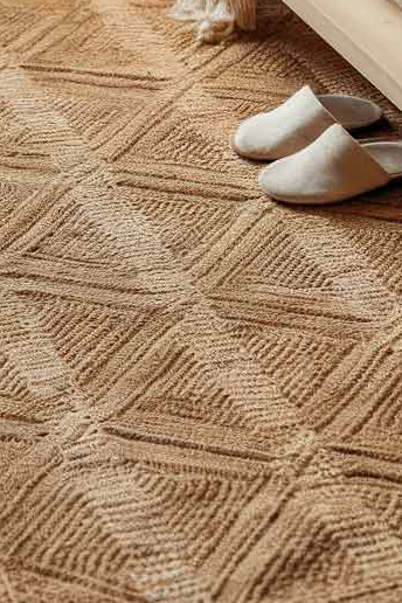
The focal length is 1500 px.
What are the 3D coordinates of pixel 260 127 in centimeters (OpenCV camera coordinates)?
(9, -26, 220)

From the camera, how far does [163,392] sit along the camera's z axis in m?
1.75

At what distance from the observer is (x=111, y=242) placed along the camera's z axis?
2.01m

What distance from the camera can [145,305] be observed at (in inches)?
74.6

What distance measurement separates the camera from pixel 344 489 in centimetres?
160

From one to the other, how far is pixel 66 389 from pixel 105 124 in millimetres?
657

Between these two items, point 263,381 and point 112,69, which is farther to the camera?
point 112,69

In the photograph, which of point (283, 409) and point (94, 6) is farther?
point (94, 6)

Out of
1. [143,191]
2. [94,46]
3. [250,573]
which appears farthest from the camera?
[94,46]

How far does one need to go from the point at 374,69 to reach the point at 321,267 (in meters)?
0.28

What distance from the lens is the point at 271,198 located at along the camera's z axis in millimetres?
2104

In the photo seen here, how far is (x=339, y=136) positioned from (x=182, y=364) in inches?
18.2

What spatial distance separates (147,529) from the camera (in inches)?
61.3

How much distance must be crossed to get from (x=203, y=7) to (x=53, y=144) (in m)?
0.46

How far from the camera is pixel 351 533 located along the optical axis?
1544 millimetres

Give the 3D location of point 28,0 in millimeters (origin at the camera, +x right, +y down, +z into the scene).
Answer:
(-308, -538, 2681)

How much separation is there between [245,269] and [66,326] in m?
0.25

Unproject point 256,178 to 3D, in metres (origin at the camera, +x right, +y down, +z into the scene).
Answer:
(0.08, -0.18, 2.16)

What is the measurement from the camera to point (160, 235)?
2.03 m

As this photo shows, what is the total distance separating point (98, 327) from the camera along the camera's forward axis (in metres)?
1.86

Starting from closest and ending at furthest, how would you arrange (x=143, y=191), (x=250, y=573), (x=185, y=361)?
(x=250, y=573), (x=185, y=361), (x=143, y=191)

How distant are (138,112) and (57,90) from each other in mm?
152
